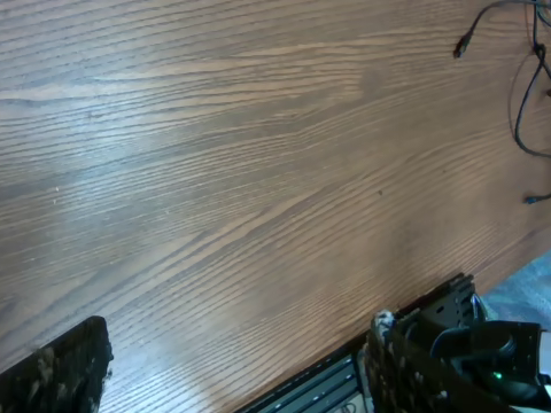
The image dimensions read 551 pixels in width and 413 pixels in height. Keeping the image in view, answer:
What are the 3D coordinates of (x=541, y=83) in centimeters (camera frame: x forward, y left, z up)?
(68.8, -46.1, 21.5)

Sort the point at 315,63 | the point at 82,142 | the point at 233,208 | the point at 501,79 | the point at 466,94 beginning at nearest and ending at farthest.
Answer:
1. the point at 82,142
2. the point at 233,208
3. the point at 315,63
4. the point at 466,94
5. the point at 501,79

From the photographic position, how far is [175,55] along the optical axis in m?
0.347

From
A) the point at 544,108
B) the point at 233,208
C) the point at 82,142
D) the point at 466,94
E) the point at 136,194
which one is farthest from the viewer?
the point at 544,108

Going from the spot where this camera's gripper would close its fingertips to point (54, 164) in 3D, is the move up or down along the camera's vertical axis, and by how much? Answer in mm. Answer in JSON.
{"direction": "up", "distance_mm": 69}

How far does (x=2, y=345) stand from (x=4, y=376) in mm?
302

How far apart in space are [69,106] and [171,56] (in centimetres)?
10.4

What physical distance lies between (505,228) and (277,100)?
484 mm

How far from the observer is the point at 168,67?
344 mm

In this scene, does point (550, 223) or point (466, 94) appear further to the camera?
point (550, 223)

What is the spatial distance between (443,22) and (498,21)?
13.4cm

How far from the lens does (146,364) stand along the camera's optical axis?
13.85 inches

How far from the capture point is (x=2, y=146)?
10.96 inches

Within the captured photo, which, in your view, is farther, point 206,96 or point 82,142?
point 206,96

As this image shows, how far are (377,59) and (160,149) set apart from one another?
0.303 m

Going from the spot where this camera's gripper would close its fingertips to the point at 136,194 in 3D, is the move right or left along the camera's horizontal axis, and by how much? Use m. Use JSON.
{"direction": "left", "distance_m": 0.120}

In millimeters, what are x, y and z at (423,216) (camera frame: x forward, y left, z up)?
(548, -207, -14)

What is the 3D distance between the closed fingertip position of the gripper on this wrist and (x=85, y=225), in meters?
0.272

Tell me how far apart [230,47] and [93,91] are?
0.468 ft

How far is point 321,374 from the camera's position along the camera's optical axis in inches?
17.57

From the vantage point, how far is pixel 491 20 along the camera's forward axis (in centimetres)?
60.1

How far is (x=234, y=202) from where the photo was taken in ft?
1.280

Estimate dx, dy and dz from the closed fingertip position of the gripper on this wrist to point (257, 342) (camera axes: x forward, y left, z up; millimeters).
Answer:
(322, 11, -118)

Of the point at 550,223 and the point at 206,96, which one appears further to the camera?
the point at 550,223

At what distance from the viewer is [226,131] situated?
38.0cm

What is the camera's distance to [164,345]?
1.182 feet

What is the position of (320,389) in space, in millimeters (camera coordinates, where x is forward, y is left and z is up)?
(445, -53, -216)
